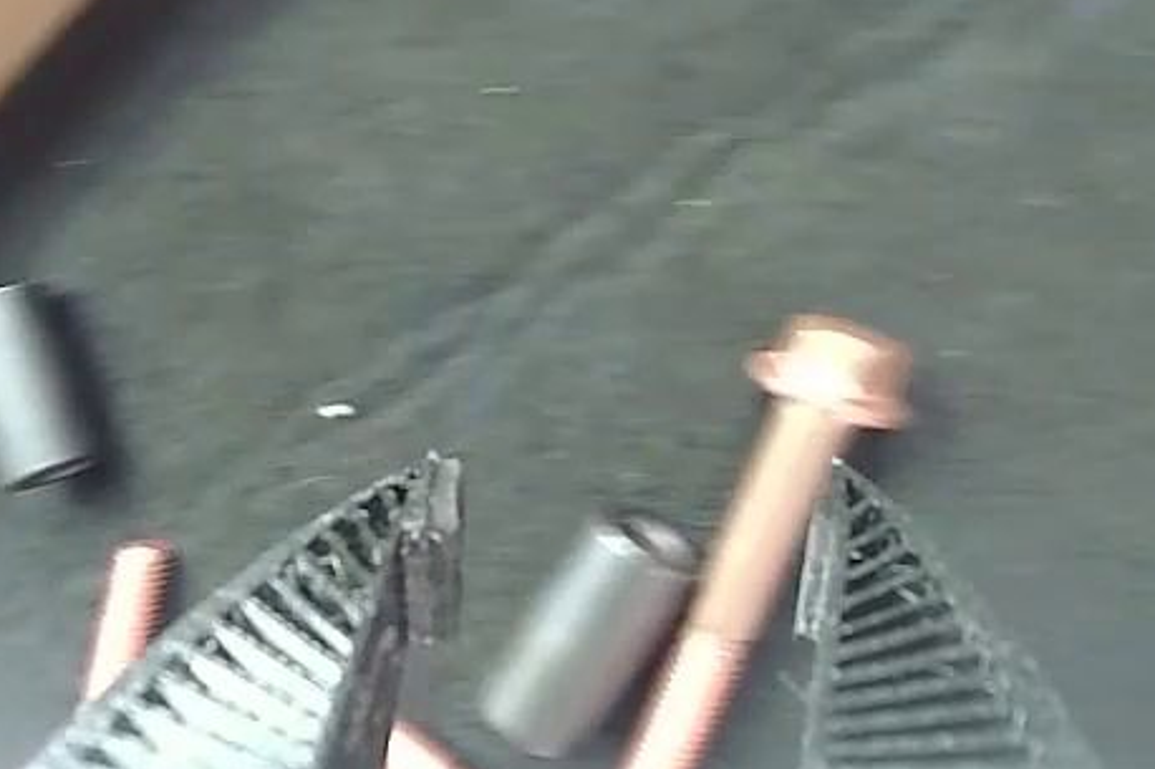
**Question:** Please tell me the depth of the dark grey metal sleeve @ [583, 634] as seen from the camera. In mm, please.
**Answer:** ~175 millimeters.

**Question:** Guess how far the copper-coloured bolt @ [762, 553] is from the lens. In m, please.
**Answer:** ~0.164 meters.

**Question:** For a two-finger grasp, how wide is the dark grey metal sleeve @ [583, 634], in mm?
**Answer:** ~20 millimeters.

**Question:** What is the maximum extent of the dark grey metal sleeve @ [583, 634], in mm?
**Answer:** ~44 millimeters.

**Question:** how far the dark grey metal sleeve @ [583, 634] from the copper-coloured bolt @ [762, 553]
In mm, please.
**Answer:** ~31 millimeters.

